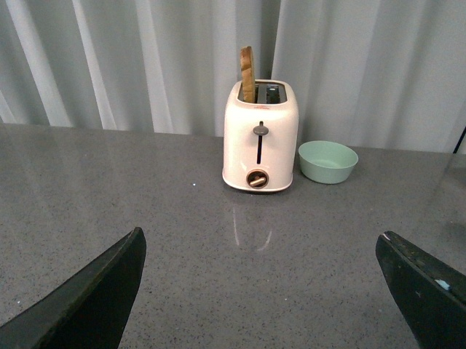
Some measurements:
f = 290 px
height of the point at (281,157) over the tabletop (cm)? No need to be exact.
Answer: 9 centimetres
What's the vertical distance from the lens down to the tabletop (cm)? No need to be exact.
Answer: 31 centimetres
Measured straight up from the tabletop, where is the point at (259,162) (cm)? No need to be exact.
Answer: 8 centimetres
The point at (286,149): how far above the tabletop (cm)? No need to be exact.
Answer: 10 centimetres
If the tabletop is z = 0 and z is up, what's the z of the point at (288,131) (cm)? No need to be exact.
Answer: 13 centimetres
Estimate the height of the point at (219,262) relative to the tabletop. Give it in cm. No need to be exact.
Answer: 0 centimetres
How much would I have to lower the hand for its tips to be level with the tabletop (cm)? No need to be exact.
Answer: 24 centimetres
